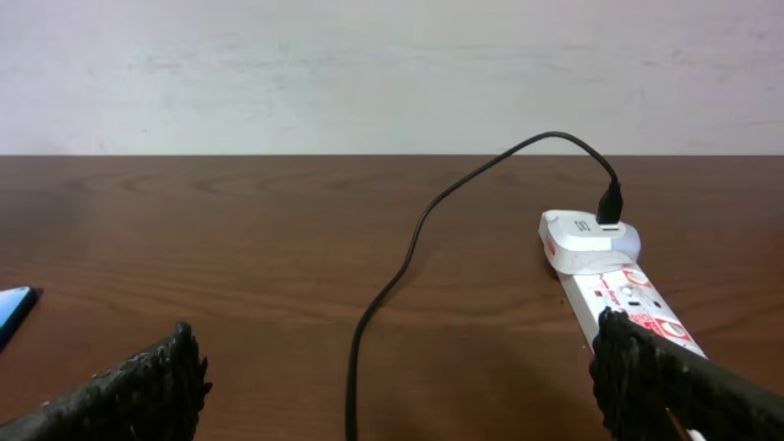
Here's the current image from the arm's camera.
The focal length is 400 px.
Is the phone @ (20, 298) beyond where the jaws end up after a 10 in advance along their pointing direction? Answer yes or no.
no
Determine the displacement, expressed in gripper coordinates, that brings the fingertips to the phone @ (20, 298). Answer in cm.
You'd move 33.2 cm to the left, 14.1 cm down and 21.8 cm forward.
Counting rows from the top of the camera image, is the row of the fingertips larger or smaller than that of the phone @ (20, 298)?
The row number is larger for the fingertips.
